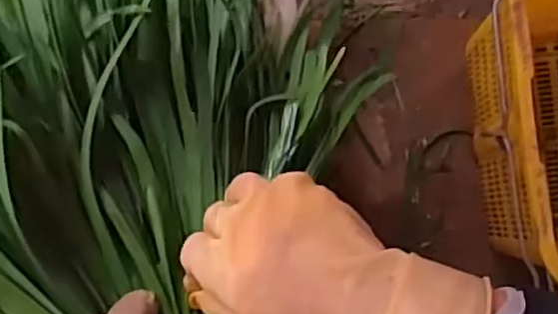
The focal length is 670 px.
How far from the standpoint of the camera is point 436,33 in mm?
1214

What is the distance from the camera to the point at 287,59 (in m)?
0.46

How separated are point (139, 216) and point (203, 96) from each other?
78mm

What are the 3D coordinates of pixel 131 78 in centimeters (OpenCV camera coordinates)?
(-7.8, -4.1, 38.7)

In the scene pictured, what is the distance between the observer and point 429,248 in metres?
1.17

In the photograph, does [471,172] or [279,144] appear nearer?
[279,144]

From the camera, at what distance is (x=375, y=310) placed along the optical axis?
1.008 feet

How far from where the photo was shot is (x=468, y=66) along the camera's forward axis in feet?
3.93

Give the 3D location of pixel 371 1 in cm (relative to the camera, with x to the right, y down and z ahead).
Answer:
(17.6, -28.3, 127.5)

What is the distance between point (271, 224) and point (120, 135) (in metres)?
0.10

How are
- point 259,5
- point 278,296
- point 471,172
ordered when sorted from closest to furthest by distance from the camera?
1. point 278,296
2. point 259,5
3. point 471,172

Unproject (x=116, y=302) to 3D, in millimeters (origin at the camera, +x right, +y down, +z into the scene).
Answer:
(-86, 79, 365)

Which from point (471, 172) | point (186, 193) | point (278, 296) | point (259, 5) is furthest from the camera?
point (471, 172)

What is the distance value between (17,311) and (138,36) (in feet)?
0.53

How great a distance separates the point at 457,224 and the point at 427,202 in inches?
2.66

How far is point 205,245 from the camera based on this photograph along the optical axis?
34.0 cm

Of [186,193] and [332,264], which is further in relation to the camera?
[186,193]

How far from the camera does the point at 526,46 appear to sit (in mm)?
857

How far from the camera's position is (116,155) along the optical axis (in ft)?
1.23

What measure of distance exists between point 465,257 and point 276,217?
35.96 inches

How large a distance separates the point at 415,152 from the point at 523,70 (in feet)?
1.26

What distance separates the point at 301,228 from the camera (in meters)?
0.32
